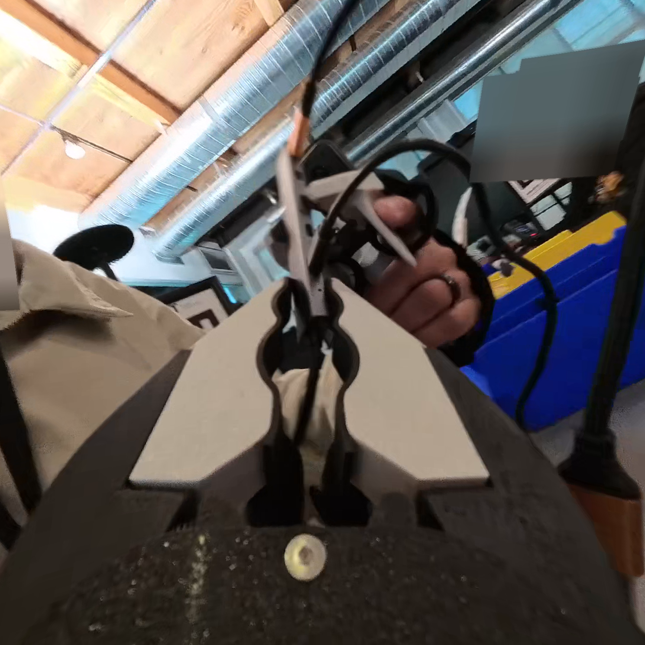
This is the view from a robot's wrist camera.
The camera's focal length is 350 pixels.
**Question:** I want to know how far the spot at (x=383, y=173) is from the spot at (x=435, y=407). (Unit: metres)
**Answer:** 0.158

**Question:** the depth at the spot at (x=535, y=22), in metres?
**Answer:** 4.087

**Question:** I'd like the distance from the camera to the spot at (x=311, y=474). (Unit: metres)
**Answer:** 0.369

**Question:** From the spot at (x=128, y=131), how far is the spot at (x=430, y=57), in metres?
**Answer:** 3.720

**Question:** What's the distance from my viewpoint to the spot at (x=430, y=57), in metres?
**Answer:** 4.353

